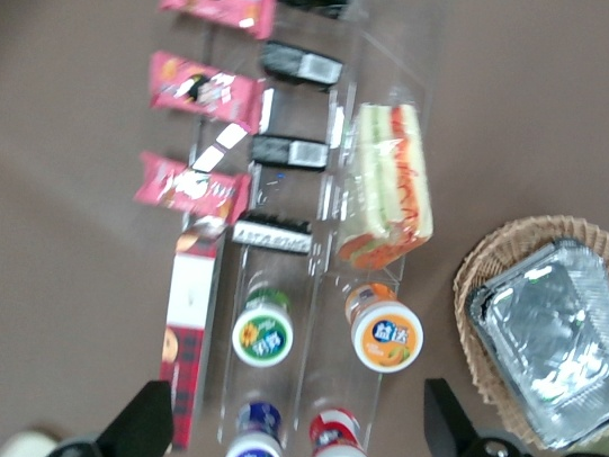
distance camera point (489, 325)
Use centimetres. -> Its depth is about 49.1 centimetres.
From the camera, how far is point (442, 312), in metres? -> That's 0.567 metres.
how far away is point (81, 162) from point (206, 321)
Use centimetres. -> Roughly 25.7 centimetres in a straight line.
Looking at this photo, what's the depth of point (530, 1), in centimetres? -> Roughly 51.5 centimetres.
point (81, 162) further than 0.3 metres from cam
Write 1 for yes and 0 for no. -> 1
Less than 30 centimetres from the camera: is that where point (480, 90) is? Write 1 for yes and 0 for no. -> 0
